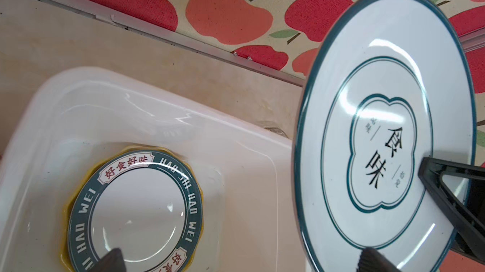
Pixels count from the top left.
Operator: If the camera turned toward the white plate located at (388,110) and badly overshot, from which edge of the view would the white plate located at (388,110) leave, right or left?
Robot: Left
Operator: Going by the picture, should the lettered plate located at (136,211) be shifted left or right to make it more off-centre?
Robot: Left
